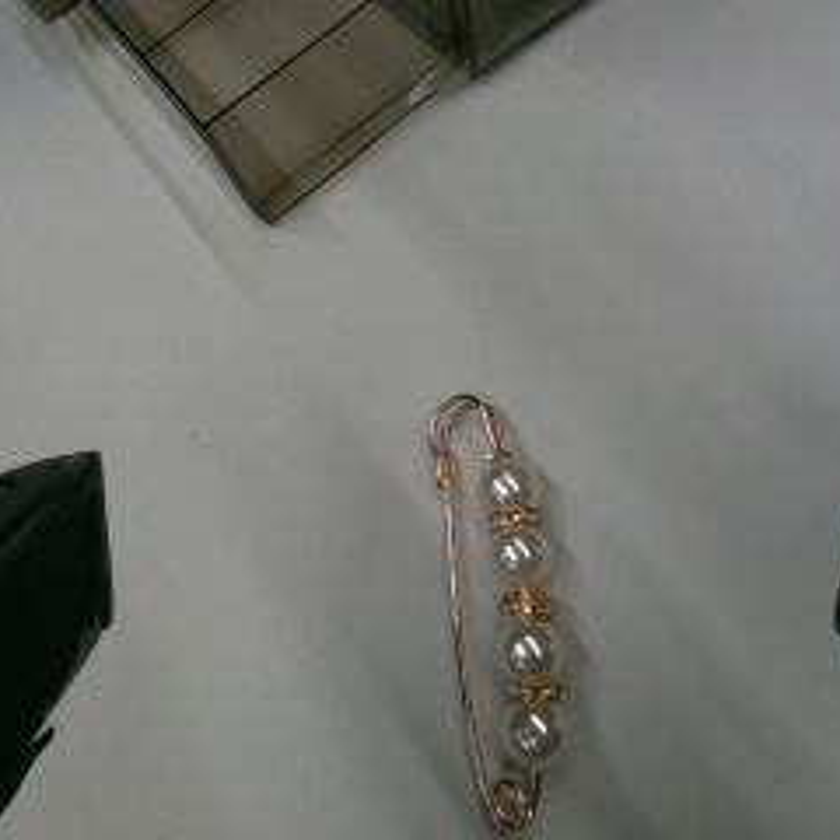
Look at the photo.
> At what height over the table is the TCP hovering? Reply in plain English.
To bring its tips level with the table, the hand must descend 3.4 centimetres.
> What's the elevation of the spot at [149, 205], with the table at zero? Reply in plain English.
The spot at [149, 205] is 0.0 centimetres above the table.
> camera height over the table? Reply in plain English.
The camera is 13.9 centimetres above the table.
